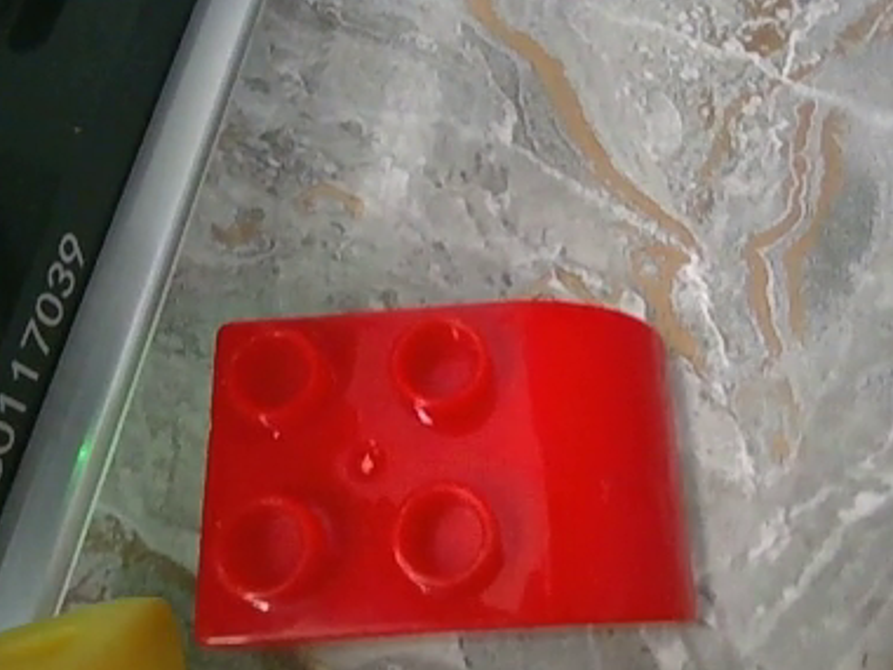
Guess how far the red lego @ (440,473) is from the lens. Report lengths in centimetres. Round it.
9 centimetres

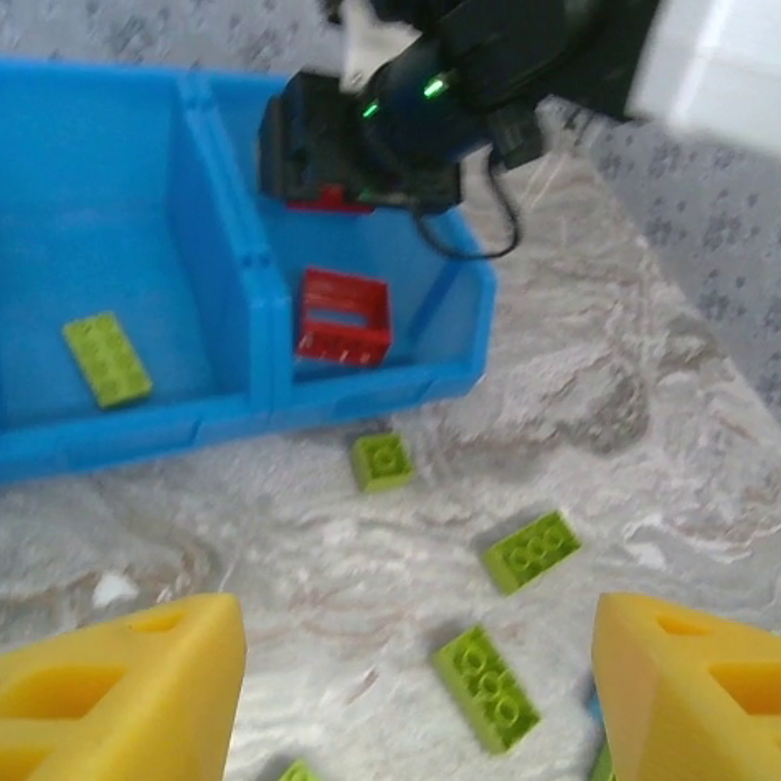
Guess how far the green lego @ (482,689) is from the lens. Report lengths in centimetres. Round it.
37 centimetres

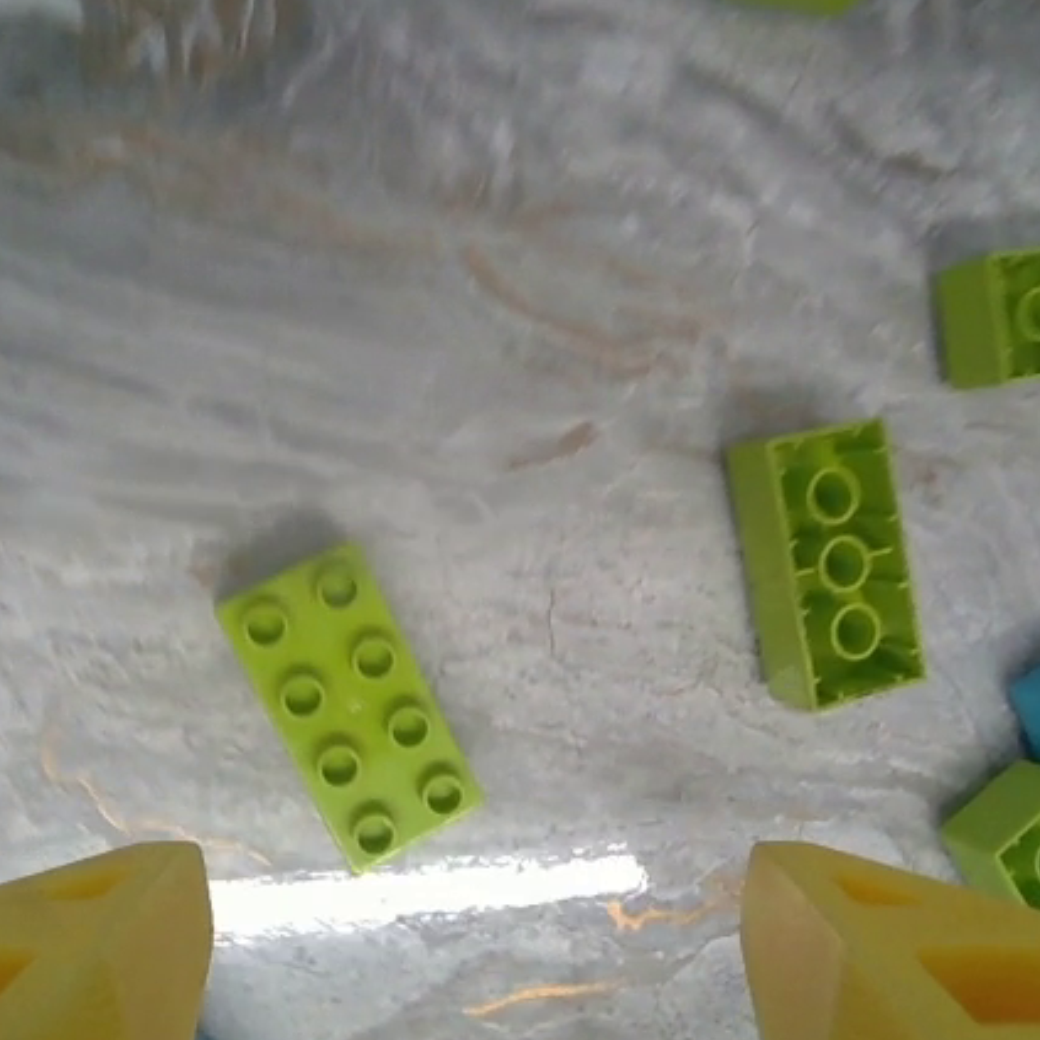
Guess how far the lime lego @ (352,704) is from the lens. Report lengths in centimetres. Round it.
20 centimetres

